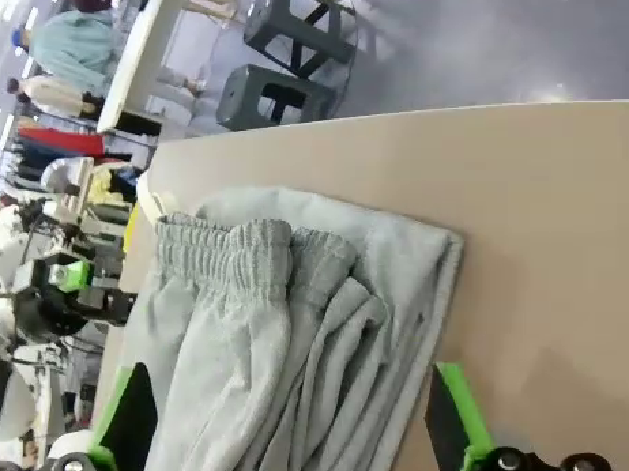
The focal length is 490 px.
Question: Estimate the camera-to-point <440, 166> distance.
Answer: 9.1 inches

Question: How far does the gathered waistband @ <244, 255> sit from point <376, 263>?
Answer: 2.7 inches

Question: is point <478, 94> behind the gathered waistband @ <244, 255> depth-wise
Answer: yes

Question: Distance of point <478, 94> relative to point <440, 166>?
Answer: 50.8 inches

